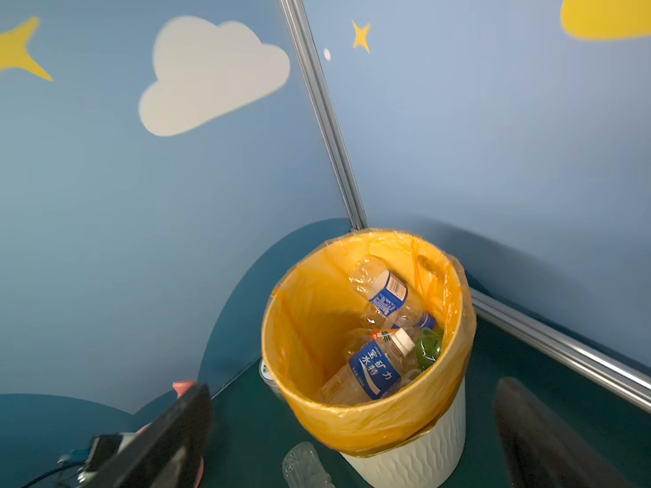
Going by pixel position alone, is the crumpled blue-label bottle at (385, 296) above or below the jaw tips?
above
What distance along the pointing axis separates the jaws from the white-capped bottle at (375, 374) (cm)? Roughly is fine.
20 cm
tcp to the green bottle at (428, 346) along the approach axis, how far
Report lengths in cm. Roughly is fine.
22 cm
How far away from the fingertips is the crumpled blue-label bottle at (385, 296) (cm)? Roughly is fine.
36 cm
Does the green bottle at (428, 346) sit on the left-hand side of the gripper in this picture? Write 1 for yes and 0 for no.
0
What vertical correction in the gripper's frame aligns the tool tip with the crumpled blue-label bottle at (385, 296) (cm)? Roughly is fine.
down: 19 cm
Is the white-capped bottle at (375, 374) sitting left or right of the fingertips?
right
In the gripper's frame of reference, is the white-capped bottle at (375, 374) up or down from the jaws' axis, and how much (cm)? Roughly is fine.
down: 23 cm
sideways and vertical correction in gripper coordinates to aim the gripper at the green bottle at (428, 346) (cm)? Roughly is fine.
right: 10 cm, then down: 20 cm
